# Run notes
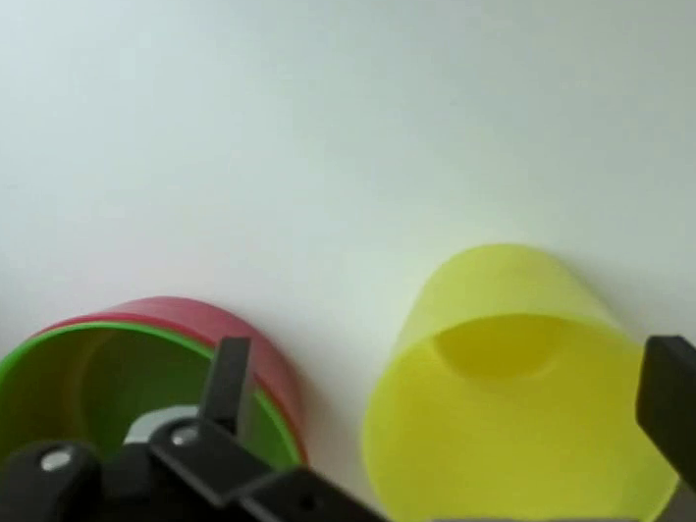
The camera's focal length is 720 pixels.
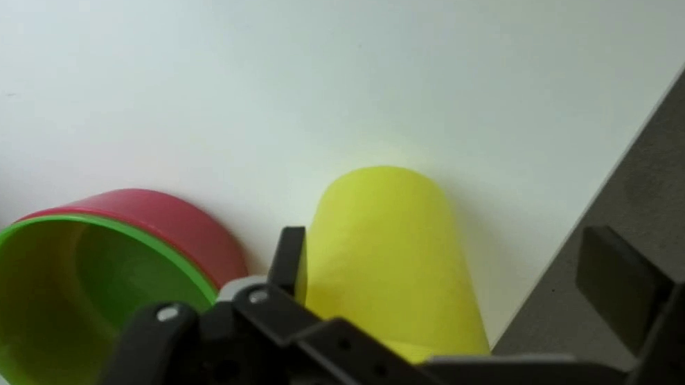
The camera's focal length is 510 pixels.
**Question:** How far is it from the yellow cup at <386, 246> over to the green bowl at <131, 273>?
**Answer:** 6.3 inches or so.

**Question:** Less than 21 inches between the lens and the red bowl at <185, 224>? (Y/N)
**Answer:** Y

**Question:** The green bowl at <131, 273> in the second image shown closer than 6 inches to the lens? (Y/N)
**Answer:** N

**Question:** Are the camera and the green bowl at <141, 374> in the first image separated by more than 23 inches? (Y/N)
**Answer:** N

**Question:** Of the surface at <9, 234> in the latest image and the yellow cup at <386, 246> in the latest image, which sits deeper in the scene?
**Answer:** The surface at <9, 234> in the latest image is further.

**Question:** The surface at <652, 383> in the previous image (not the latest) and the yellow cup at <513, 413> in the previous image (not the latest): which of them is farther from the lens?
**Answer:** The yellow cup at <513, 413> in the previous image (not the latest) is further.

